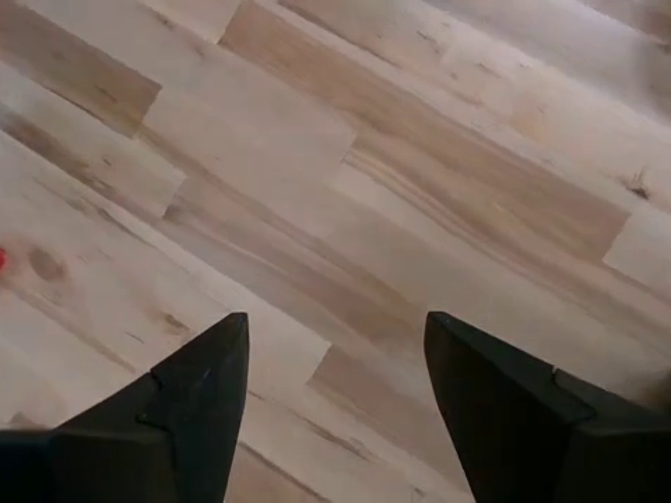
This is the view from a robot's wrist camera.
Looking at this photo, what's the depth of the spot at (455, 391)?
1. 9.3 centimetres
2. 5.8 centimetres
1
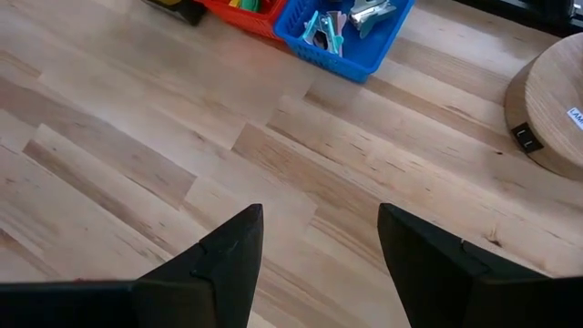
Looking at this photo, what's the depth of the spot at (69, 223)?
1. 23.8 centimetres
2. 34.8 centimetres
2
